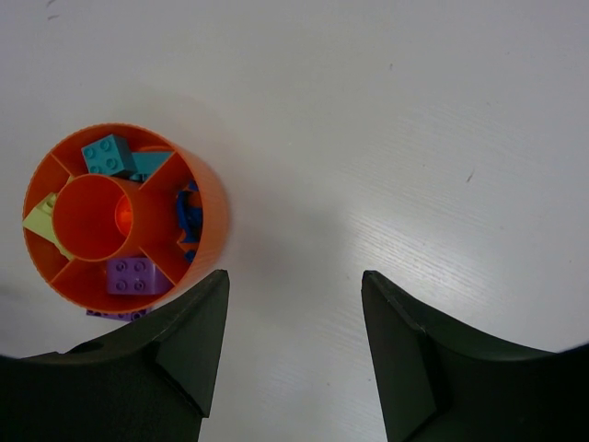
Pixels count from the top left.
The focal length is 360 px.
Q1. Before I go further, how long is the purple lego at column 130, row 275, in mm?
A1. 49 mm

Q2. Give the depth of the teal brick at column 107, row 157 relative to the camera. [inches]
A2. 11.3 in

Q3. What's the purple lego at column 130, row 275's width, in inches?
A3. 1.1 in

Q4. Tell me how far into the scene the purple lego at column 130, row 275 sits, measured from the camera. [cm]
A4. 29.2 cm

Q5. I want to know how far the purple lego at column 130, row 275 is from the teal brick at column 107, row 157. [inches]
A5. 3.8 in

